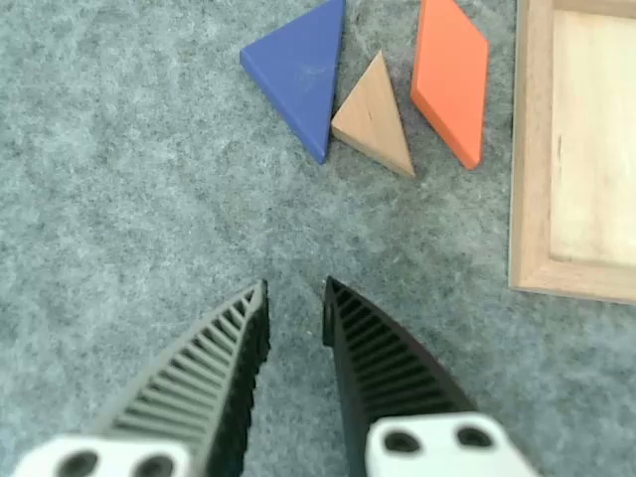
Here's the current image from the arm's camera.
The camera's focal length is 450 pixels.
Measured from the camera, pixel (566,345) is 0.149 meters away.
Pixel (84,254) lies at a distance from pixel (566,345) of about 0.163 meters.
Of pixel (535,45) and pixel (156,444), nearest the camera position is pixel (156,444).
